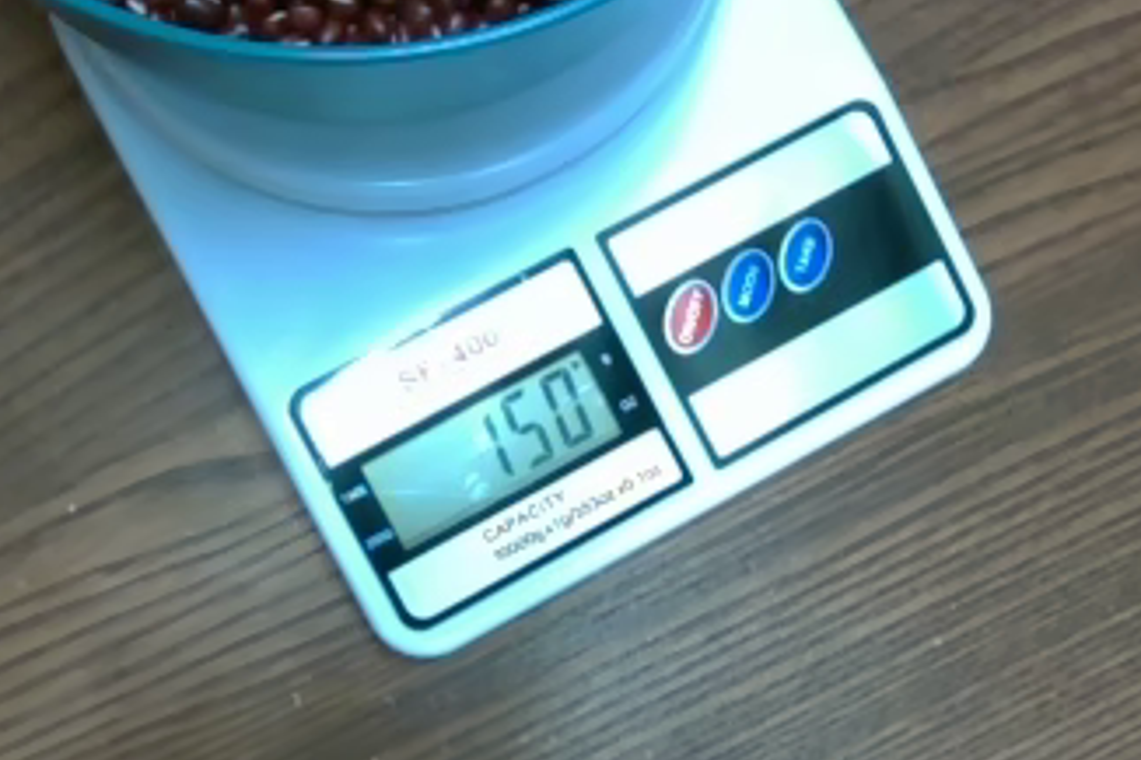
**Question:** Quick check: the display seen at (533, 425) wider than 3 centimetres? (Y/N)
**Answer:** N.

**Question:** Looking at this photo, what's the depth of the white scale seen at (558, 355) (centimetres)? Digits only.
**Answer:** 23.7

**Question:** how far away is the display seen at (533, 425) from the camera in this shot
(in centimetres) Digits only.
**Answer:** 23.8

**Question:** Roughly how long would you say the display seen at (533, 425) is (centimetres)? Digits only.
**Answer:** 5.2

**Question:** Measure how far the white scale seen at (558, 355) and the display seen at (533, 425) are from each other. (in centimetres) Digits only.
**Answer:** 1.5

